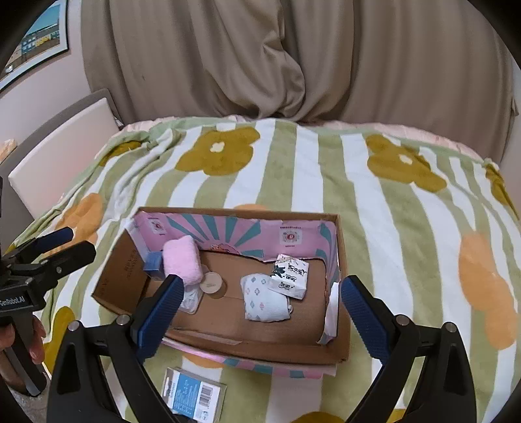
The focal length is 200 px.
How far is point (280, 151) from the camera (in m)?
0.529
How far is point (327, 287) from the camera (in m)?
0.256
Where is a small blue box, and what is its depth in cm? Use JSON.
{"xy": [154, 262], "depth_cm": 29.3}
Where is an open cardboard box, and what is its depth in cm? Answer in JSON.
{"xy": [329, 353], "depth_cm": 13.9}
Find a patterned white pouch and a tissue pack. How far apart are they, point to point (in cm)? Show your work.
Patterned white pouch: at (265, 298), depth: about 23.6 cm
Tissue pack: at (290, 275), depth: about 24.5 cm
Offset across the image: about 4.1 cm
Depth offset = 24.5 - 23.6 = 0.9 cm
Distance = sqrt(offset across the image^2 + depth offset^2) = sqrt(4.1^2 + 0.9^2) = 4.2 cm
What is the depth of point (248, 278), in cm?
26.3
